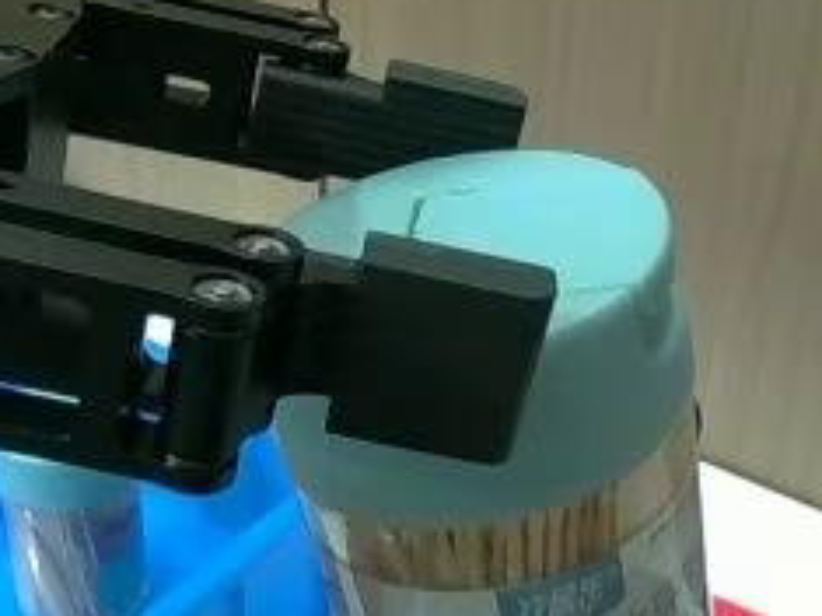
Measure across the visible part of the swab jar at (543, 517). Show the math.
Physical size: about 4.4 cm
Edge pixels: (325, 536), (701, 504)
Size in pixels = sqrt((701 - 325)^2 + (536 - 504)^2) = 377 px
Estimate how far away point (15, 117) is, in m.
0.15
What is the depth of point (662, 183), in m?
0.59
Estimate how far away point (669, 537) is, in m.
0.16
